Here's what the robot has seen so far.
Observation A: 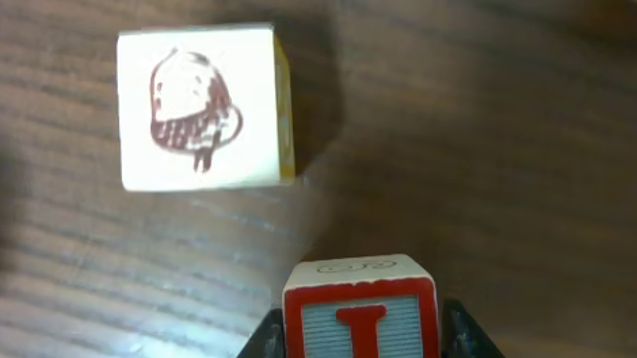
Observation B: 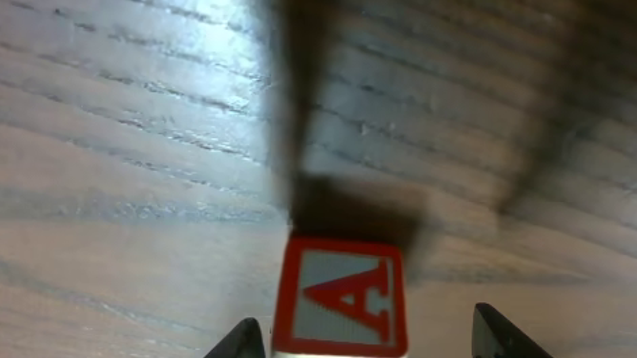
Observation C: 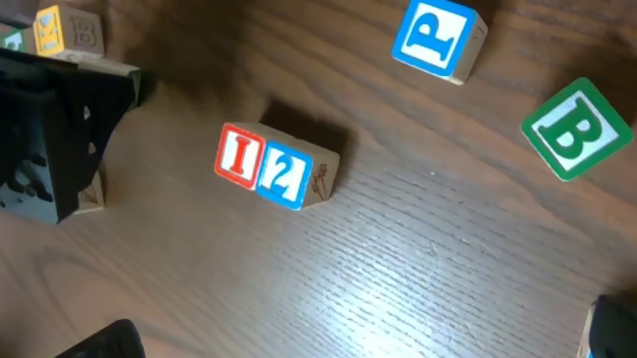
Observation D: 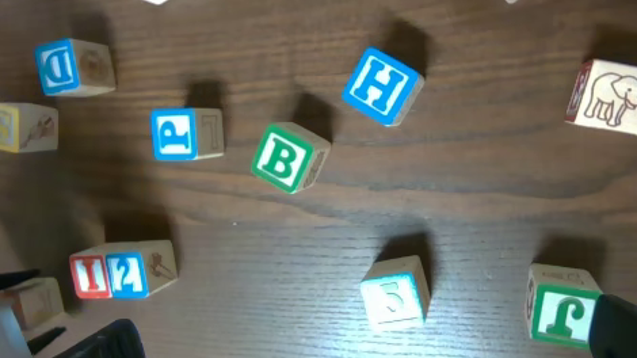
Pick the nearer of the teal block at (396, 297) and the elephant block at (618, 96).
That's the elephant block.
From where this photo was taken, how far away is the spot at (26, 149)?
Around 313 mm.
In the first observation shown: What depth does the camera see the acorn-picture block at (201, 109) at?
About 85 mm from the camera.
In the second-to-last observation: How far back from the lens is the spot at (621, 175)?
That's 178 mm.
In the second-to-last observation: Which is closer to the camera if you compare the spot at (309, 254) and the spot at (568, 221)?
Pretty sure it's the spot at (568, 221).
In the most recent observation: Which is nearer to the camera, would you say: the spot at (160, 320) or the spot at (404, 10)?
The spot at (404, 10) is in front.
